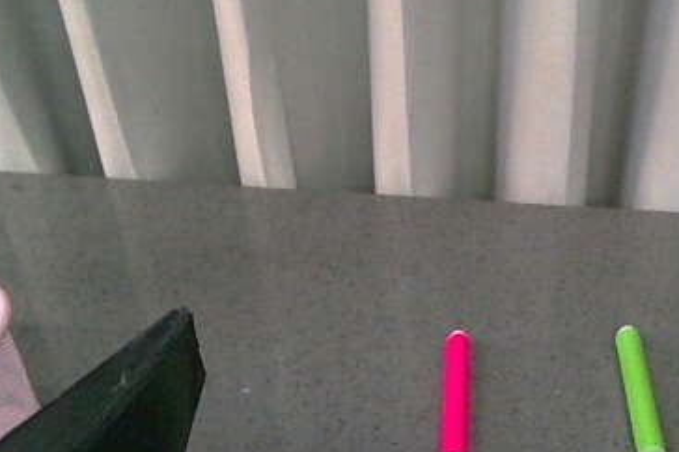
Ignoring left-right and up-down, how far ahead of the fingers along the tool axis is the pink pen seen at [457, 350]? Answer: 0.272 meters
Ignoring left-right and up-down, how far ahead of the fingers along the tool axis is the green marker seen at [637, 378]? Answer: 0.248 meters
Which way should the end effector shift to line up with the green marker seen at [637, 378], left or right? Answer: right
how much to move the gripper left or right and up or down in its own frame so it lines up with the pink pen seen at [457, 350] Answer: right 0.007 meters, then down 0.263 meters
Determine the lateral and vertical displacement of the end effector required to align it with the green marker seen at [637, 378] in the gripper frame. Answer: right 0.115 meters, then down 0.263 meters
